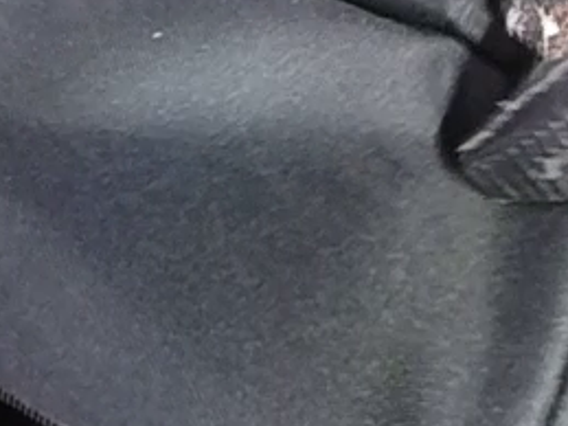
Distance of the spot at pixel 314,196 from the lens? Reply in plain English.
That's 5in.
What distance separates the spot at pixel 325,334 from the camera? Reply in plain English.
5in or so.
What distance separates the spot at pixel 244,146 from the camera? Reply in plain English.
It's about 5in away.
Need depth of the spot at pixel 264,115 from the camera. Reply in plain English.
Roughly 5in from the viewpoint.
Is the spot at pixel 196,207 in excess of 4in from the lens? Answer yes or no.
yes
How far from the spot at pixel 314,196 is the spot at pixel 417,317? Reply in plain English.
Somewhere around 1in.
What's the camera's distance to the spot at pixel 376,350? Reply in plain English.
It's roughly 5in from the lens.
Could you estimate how far the spot at pixel 417,317 is from the camera? Reply in plain English.
Roughly 5in from the viewpoint.
